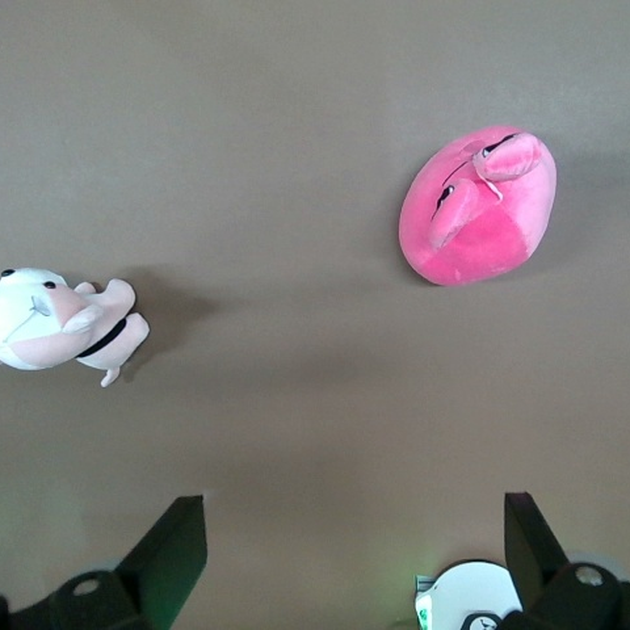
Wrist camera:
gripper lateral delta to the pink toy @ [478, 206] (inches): right 3.8
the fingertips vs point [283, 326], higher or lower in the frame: lower
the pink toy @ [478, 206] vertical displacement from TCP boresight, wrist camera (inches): up 5.0
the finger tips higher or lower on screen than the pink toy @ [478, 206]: lower
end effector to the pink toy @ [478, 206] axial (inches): 12.8
